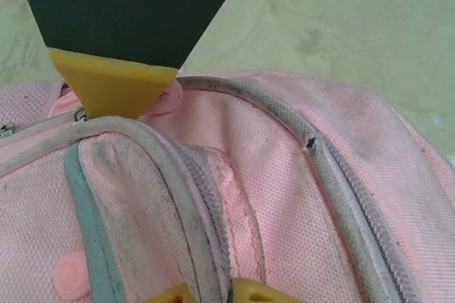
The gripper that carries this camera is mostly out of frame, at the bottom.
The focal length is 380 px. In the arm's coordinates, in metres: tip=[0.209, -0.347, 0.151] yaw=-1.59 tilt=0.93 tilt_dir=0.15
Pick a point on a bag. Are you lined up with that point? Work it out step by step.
Bag: at (288, 181)
Going straight down, the gripper lands at: (215, 296)
Error right in the picture: about 0.019 m
Error up in the picture: about 0.031 m
Picture right, in the arm's axes = (cos(yaw), sin(yaw)) = (cos(-1.59), sin(-1.59)) = (-0.019, -1.000)
Picture up, in the arm's axes = (-sin(yaw), cos(yaw)) = (1.000, -0.019)
Move = error right * picture right + error up * picture up = 0.019 * (-0.019, -1.000) + 0.031 * (1.000, -0.019) = (0.031, -0.020) m
New position = tip + move = (0.209, -0.347) + (0.031, -0.020) = (0.240, -0.367) m
Length of the move = sqrt(0.031^2 + (-0.020)^2) = 0.037 m
Lined up (within 0.02 m)? 0.037 >= 0.02, so no
